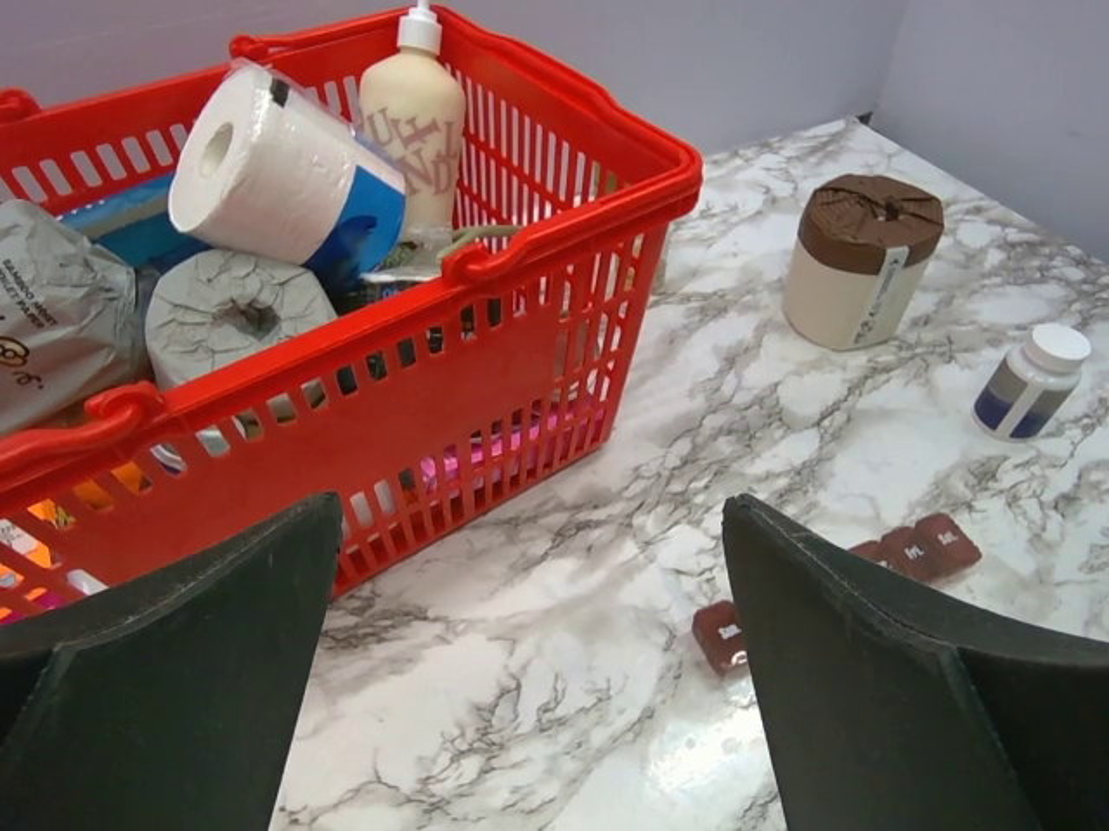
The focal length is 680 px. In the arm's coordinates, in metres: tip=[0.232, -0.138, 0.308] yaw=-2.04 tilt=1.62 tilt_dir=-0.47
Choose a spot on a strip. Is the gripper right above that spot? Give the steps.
Strip: at (719, 639)
Where the gripper would land: (555, 823)
Offset right in the picture ≈ 0.101 m
Offset up in the picture ≈ 0.094 m
Picture right, in the arm's axes = (cos(yaw), sin(yaw)) = (cos(-2.04), sin(-2.04)) = (-0.452, -0.892)
Picture up, in the arm's axes = (-sin(yaw), cos(yaw)) = (0.892, -0.452)
Move = offset right · picture right + offset up · picture up = 0.101 · (-0.452, -0.892) + 0.094 · (0.892, -0.452) = (0.038, -0.133) m
Target = tip + move = (0.232, -0.138) + (0.038, -0.133) = (0.270, -0.271) m
Distance to move = √(0.038² + (-0.133)²) = 0.138 m
Lined up (within 0.02 m)? 0.138 ≥ 0.02, so no
